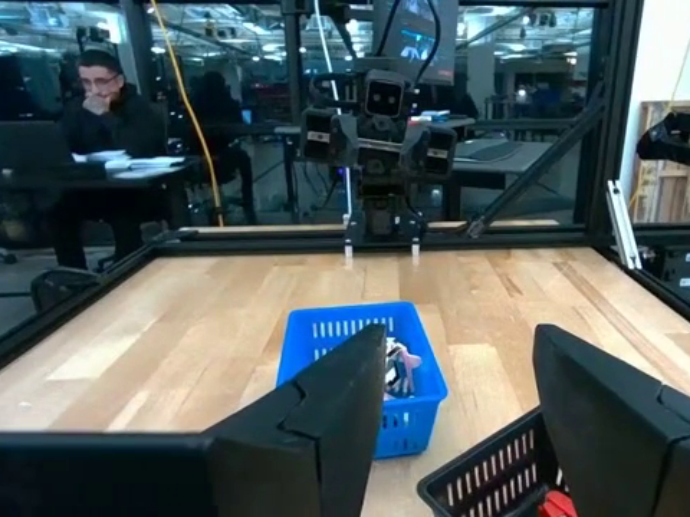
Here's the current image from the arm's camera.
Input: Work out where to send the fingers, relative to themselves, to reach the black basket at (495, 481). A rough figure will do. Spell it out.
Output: Right by thirty-six millimetres, then down by one hundred fifty-nine millimetres, then forward by one hundred sixteen millimetres
